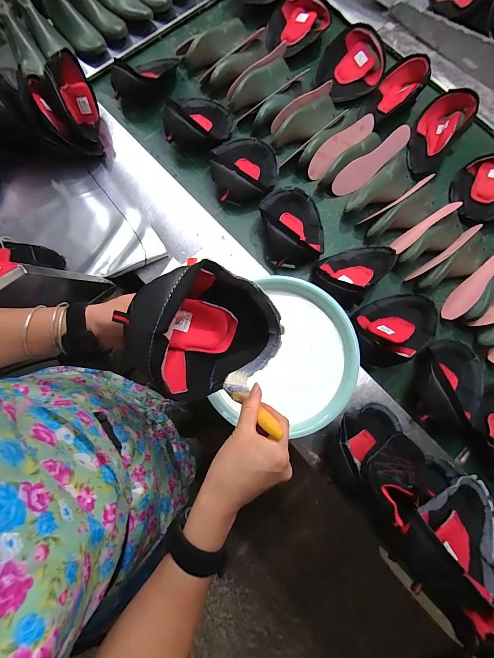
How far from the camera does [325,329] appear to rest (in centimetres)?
59.2

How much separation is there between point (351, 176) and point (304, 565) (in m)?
1.423

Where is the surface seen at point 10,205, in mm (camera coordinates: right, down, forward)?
(-566, -295, 697)

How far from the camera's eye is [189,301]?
35.6 cm

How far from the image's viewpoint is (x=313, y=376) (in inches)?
22.75

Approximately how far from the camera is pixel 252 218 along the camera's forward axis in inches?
30.32

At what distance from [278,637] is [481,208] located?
1.645 meters

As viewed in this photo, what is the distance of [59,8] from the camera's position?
0.743 meters

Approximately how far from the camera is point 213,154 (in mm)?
727

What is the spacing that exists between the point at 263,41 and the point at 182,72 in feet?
0.778

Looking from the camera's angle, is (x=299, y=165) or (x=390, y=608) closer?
(x=299, y=165)

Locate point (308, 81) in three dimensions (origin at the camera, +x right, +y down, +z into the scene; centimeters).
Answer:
(18.0, -72.7, 85.4)

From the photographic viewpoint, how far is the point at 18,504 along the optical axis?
0.623ft

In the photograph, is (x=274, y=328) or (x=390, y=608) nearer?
(x=274, y=328)

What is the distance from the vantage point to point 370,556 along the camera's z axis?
114.3 cm

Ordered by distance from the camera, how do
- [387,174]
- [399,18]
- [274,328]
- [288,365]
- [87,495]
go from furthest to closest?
[399,18]
[387,174]
[288,365]
[274,328]
[87,495]

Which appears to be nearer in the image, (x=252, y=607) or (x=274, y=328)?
(x=274, y=328)

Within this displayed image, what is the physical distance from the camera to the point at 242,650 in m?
1.125

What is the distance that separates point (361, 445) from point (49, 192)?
3.050ft

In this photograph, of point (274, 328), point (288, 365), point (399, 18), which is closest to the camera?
point (274, 328)

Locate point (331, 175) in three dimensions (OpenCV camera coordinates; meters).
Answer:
(0.216, -0.396, 0.748)

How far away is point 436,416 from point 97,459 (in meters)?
0.632

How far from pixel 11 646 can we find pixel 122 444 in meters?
0.247
